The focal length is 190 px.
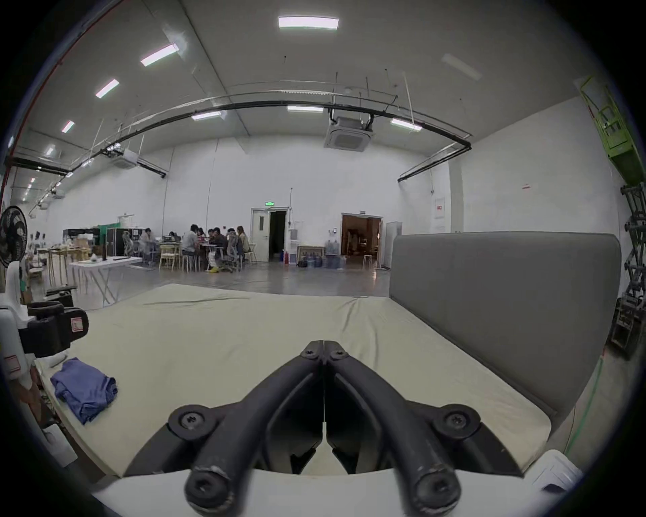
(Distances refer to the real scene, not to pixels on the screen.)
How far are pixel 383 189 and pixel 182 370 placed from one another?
7.895m

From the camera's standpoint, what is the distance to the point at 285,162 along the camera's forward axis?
21.821 ft

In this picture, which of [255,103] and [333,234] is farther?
[333,234]

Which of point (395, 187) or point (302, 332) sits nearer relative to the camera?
point (302, 332)

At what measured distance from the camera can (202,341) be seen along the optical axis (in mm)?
639

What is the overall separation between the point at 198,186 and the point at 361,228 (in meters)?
7.088

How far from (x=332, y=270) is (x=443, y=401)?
5.941m

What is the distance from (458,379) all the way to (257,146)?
829.0 cm

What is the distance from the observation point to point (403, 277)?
1.255m

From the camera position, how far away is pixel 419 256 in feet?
3.461

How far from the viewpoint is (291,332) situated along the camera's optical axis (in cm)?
84.7

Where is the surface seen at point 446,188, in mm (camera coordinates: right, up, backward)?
(4872, 2760, -6178)

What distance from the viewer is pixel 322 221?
7.048 metres

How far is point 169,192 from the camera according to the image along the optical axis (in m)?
6.241

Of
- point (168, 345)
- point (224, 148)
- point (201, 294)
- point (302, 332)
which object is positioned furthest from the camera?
point (224, 148)

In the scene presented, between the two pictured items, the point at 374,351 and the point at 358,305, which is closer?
the point at 374,351

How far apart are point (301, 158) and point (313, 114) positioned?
1.832 metres

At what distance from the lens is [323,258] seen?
6.555 meters

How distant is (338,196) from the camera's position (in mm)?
6991

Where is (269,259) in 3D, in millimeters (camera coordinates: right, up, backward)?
(-2095, -17, -7330)

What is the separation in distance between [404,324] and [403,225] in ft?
23.612

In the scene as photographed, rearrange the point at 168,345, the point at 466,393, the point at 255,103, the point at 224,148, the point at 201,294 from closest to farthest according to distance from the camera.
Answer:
1. the point at 466,393
2. the point at 168,345
3. the point at 201,294
4. the point at 255,103
5. the point at 224,148

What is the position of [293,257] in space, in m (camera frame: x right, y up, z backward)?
(-1.076, 0.046, -7.014)
